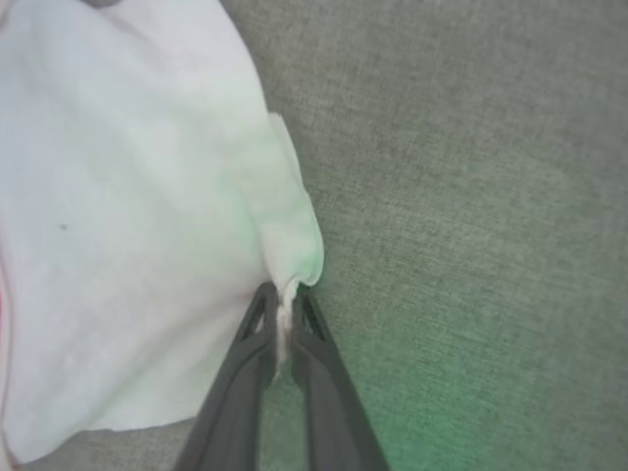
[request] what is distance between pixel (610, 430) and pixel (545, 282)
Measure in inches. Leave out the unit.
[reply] 2.0
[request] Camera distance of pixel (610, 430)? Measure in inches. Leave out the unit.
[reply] 3.9
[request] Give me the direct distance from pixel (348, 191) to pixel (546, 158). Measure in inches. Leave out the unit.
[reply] 2.2
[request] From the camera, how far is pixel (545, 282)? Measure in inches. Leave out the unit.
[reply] 3.8
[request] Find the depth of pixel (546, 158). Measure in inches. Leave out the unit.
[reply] 3.8
